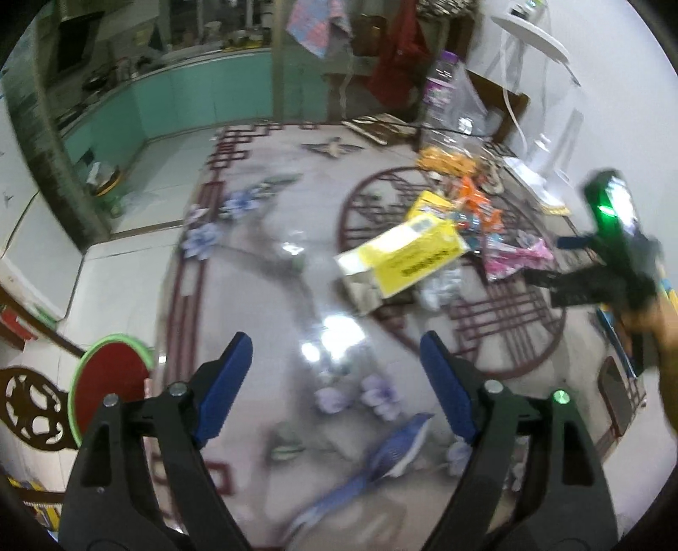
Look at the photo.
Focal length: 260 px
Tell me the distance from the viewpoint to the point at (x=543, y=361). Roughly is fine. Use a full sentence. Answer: The range from the camera to the point at (x=543, y=361) is 27 cm.
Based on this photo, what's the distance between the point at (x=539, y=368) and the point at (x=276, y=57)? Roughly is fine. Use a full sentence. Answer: A string stretched from the point at (x=539, y=368) to the point at (x=276, y=57) would measure 118 cm.
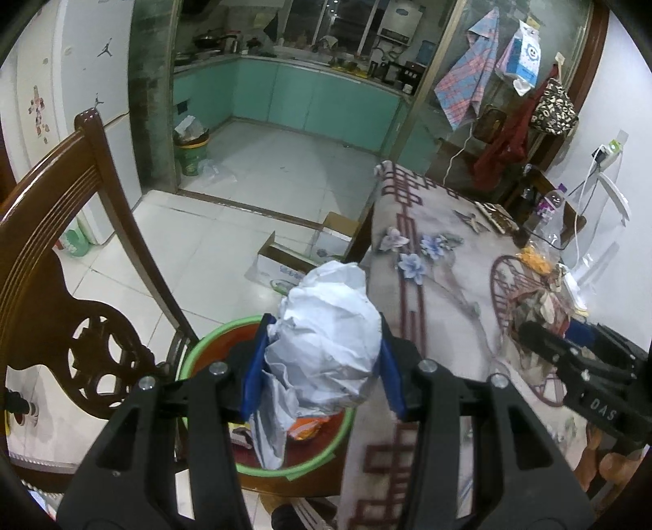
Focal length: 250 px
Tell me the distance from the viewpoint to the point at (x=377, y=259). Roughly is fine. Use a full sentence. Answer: The range from the camera to the point at (x=377, y=259) is 44 cm.
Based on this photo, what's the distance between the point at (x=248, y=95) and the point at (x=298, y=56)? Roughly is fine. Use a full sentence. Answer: A string stretched from the point at (x=248, y=95) to the point at (x=298, y=56) would measure 72 cm.
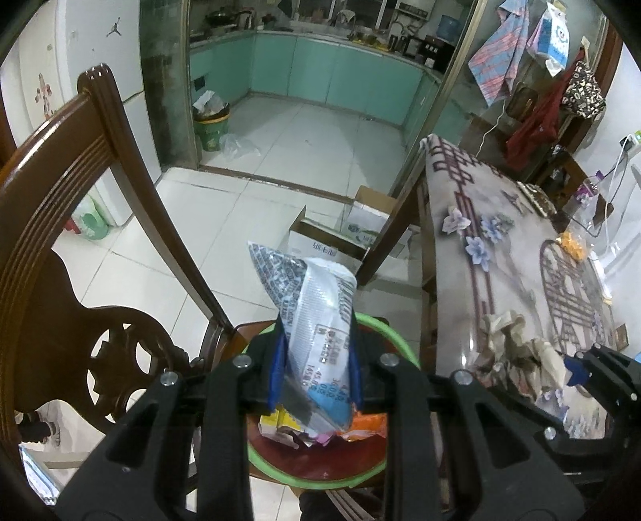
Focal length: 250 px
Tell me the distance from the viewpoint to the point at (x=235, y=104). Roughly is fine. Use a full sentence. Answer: The range from the camera to the point at (x=235, y=104) is 201 cm.
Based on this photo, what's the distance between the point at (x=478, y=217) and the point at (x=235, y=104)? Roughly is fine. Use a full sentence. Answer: A string stretched from the point at (x=478, y=217) to the point at (x=235, y=104) would measure 239 cm.
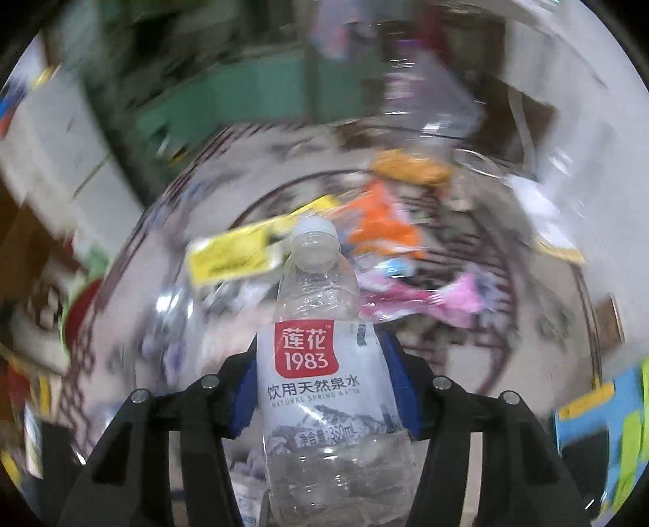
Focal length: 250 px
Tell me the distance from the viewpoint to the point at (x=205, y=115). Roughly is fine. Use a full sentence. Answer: The range from the camera to the point at (x=205, y=115) is 204 cm.
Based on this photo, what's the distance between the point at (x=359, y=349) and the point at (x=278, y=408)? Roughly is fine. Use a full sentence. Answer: A string stretched from the point at (x=359, y=349) to the point at (x=278, y=408) would measure 4 cm.
